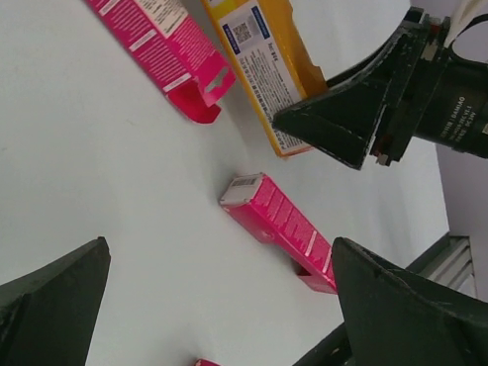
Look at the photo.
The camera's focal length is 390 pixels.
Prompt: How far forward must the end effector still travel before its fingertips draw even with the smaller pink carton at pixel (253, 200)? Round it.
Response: 5 inches

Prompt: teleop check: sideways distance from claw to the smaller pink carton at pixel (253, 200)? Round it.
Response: 1 inch right

